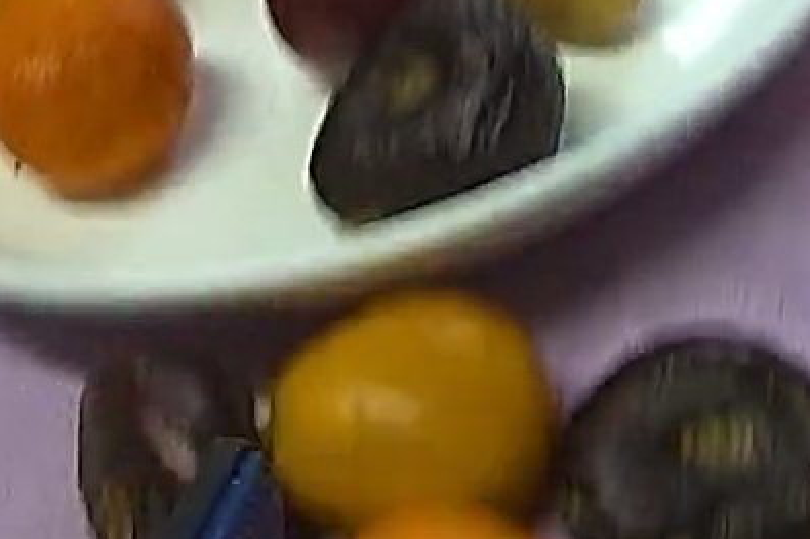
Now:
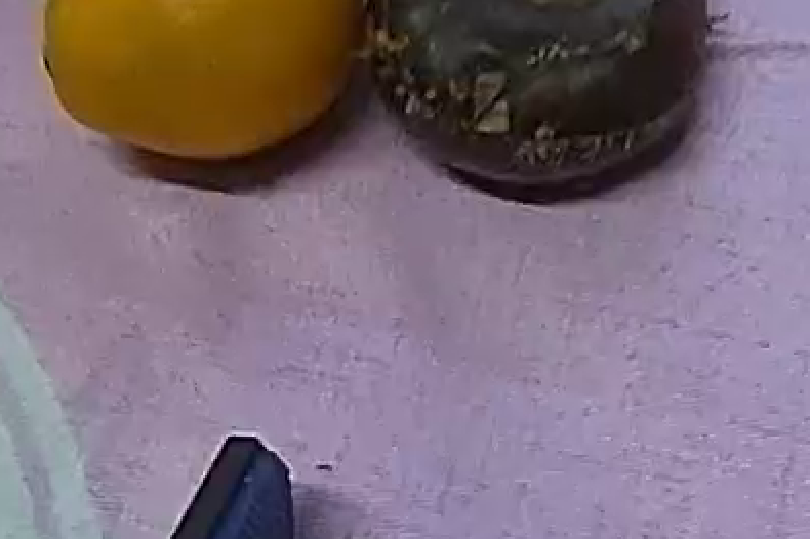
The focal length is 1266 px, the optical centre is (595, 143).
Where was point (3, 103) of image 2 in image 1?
hidden
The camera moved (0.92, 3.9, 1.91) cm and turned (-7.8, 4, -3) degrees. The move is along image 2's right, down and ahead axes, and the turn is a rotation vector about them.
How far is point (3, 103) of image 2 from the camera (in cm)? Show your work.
Match in image 1: hidden, so can't triangulate
Depth ≈ 17.1 cm
